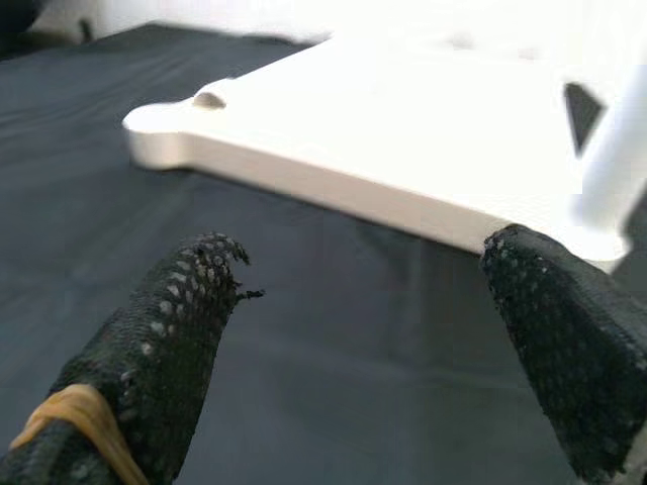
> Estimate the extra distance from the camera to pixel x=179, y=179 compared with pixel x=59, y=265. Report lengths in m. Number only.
0.081
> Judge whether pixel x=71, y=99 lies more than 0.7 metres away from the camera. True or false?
false
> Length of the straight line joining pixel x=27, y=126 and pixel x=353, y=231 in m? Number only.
0.307
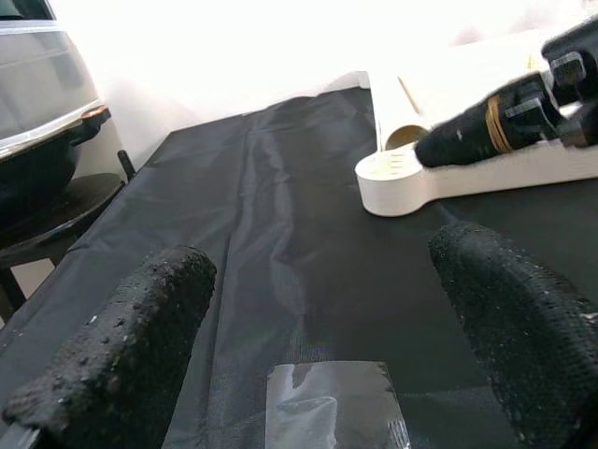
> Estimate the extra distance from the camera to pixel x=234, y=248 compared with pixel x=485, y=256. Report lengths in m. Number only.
0.224
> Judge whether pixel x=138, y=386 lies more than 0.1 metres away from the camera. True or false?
false
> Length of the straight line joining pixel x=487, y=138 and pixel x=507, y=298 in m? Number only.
0.124
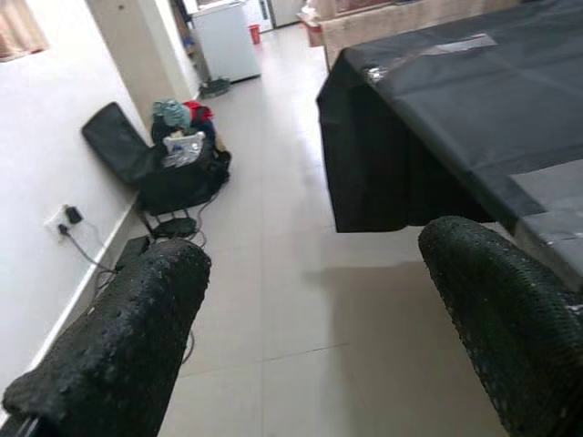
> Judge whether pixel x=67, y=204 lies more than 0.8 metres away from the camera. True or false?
true
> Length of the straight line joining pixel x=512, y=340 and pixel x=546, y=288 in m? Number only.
0.011
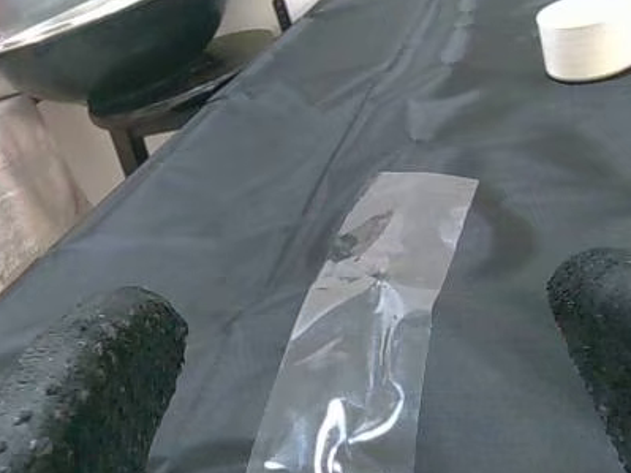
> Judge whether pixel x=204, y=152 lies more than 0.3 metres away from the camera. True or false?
true
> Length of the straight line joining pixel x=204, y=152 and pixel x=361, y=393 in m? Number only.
0.277
